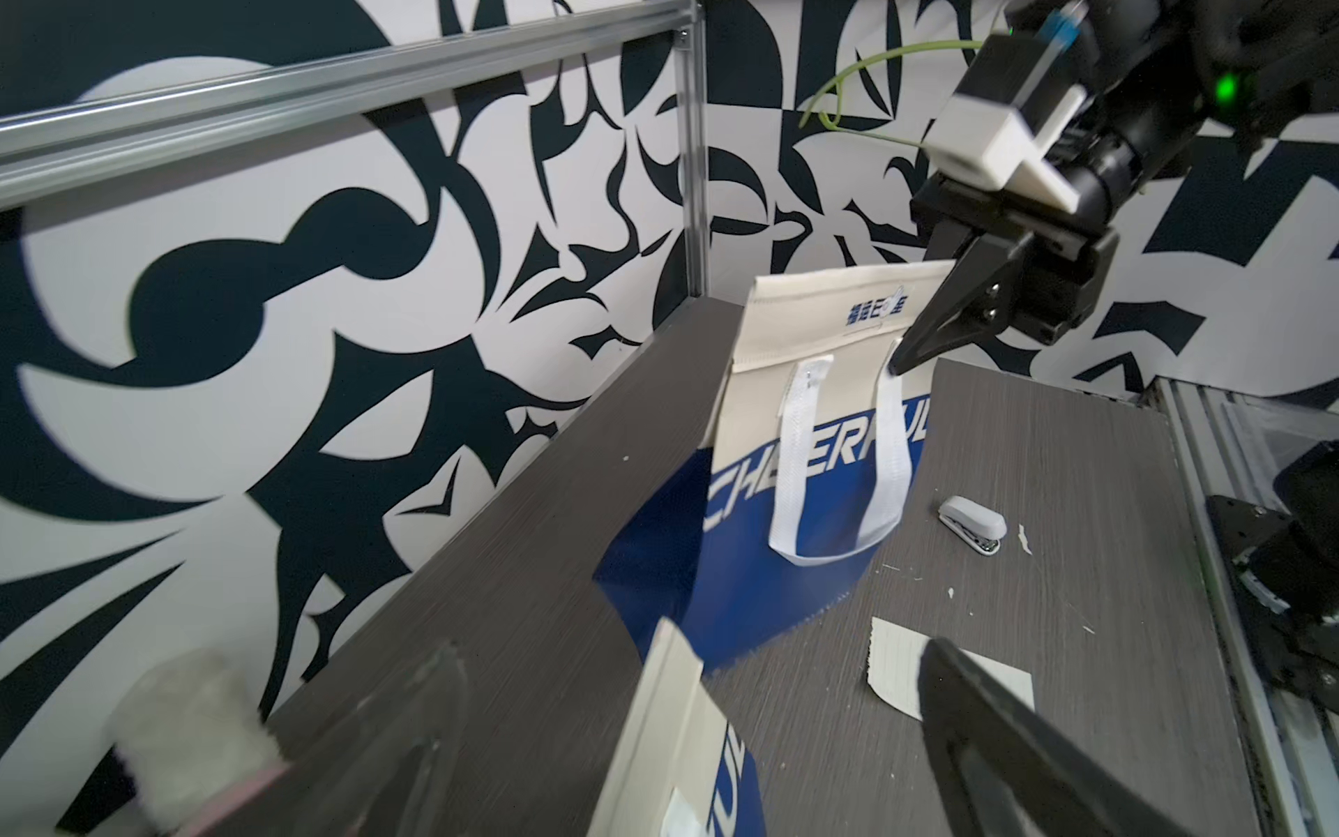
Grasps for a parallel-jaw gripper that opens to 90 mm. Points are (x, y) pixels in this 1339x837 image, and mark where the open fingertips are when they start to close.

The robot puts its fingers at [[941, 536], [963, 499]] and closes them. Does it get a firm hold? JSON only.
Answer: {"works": true}

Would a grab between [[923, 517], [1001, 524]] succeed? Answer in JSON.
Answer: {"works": true}

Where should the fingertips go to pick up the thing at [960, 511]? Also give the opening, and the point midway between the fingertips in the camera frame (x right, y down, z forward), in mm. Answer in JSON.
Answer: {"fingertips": [[934, 504], [1006, 552]], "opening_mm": 77, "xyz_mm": [307, 125, 501]}

